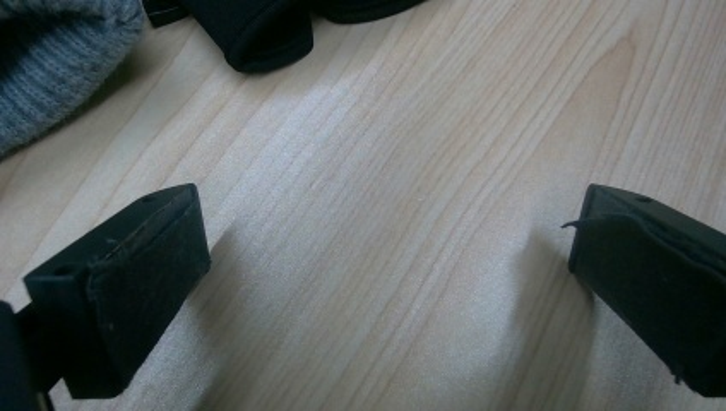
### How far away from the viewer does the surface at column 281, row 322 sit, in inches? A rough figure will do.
about 4 in

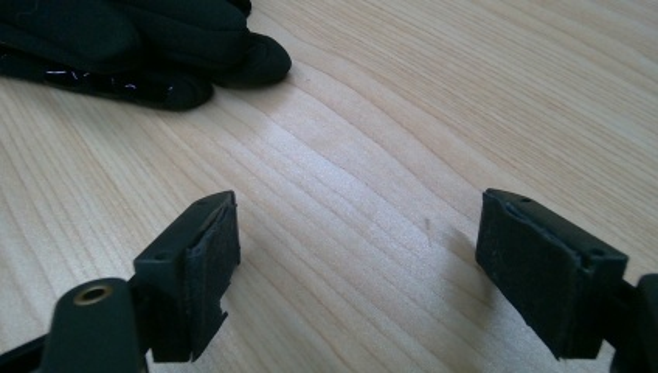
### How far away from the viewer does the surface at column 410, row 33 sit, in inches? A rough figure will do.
about 6 in

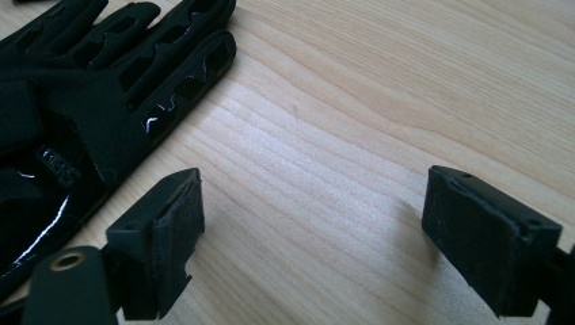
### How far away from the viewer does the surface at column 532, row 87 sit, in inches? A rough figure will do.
about 5 in

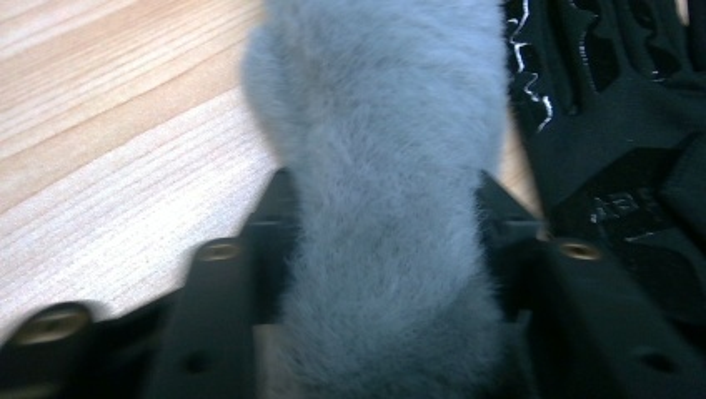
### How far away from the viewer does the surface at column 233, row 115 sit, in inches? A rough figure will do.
about 5 in

